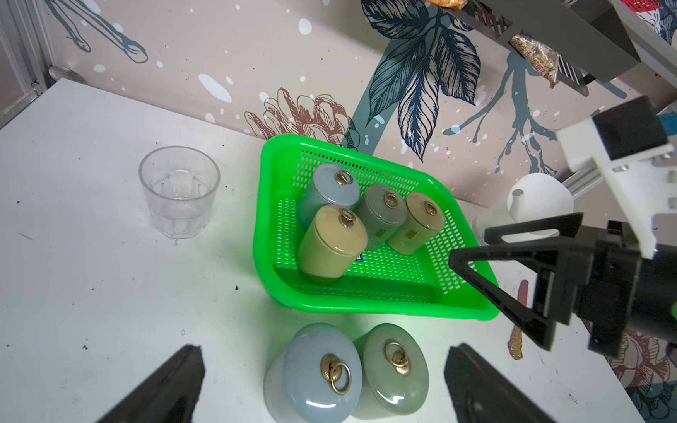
Input: Give me the depth of the point at [616, 126].
A. 8.6 centimetres
B. 16.1 centimetres
Output: B
Input: what is distance of the point at [407, 312] to the camera
A. 31.4 centimetres
B. 8.8 centimetres
C. 4.7 centimetres
D. 16.6 centimetres
Output: A
Input: Tell me the distance from the viewpoint to the point at [548, 378].
A. 48.6 centimetres
B. 99.6 centimetres
C. 23.8 centimetres
Output: A
Input: Need depth of the point at [55, 351] from the camera.
A. 10.4 centimetres
B. 22.8 centimetres
Output: B
Input: Am I right that the point at [344, 395] is closer to the camera than the point at [560, 113], or not?
A. Yes
B. No
Output: A
